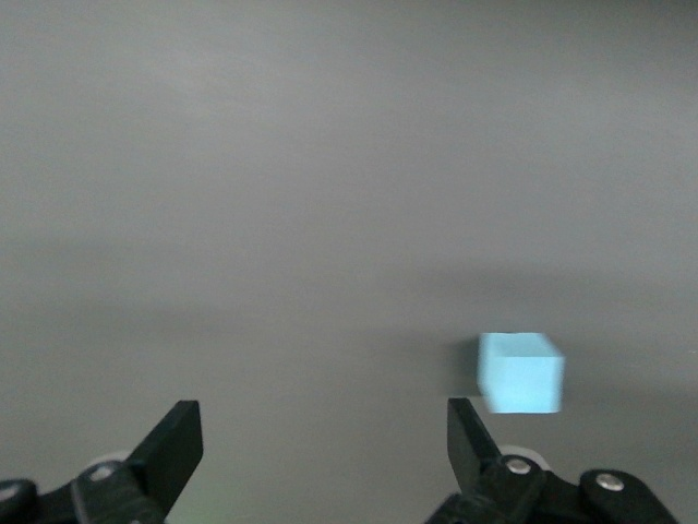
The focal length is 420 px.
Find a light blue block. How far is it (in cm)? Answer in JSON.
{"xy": [519, 366], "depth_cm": 40.2}
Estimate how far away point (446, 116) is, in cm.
41.2
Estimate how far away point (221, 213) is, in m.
0.447
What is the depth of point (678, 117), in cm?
40.0
